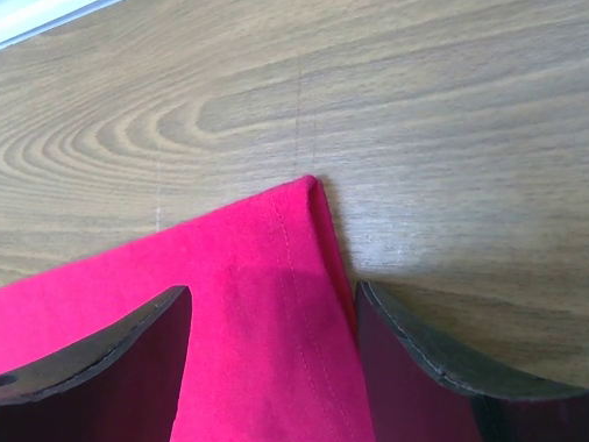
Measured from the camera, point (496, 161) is 13.1 centimeters away.
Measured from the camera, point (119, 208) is 21.4 centimeters away.
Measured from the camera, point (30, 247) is 25.4 centimeters away.
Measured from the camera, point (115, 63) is 21.3 centimeters away.
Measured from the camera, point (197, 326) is 18.9 centimeters away.
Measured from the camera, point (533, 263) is 12.6 centimeters away.
